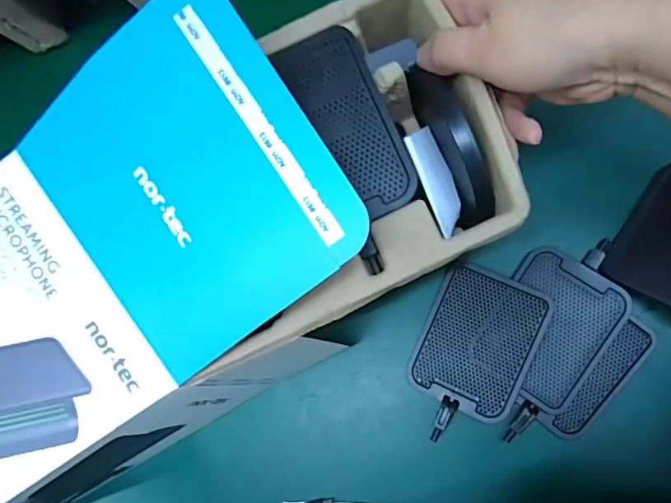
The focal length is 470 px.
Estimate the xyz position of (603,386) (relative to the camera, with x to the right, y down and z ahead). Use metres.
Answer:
(0.186, 0.094, 0.293)

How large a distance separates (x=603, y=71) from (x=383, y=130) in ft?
0.353

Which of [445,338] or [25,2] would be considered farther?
[25,2]

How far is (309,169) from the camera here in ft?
0.726

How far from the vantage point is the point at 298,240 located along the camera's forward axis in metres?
0.223

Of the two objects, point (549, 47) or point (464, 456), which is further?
point (464, 456)

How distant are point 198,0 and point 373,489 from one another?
0.315 meters

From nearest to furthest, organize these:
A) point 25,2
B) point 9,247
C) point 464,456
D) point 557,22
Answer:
point 557,22 < point 9,247 < point 464,456 < point 25,2

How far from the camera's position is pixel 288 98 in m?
0.226

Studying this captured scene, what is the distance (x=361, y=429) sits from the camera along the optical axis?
34.1cm

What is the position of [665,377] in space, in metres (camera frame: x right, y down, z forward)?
(0.227, 0.086, 0.283)

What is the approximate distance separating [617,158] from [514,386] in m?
0.179

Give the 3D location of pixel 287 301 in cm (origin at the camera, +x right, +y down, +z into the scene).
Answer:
(-2.0, 2.5, 22.6)

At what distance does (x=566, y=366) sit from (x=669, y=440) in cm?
8.9

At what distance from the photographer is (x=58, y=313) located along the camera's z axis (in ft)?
0.893

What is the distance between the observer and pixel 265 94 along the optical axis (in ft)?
0.747

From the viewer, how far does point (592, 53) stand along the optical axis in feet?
0.650

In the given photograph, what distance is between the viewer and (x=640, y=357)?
28.9cm

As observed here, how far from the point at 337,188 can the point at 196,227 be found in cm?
7.3

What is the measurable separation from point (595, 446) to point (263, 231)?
10.29 inches

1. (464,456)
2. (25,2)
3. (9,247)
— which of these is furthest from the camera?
(25,2)

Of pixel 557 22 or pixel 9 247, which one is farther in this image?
pixel 9 247

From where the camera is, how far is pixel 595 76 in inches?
8.24
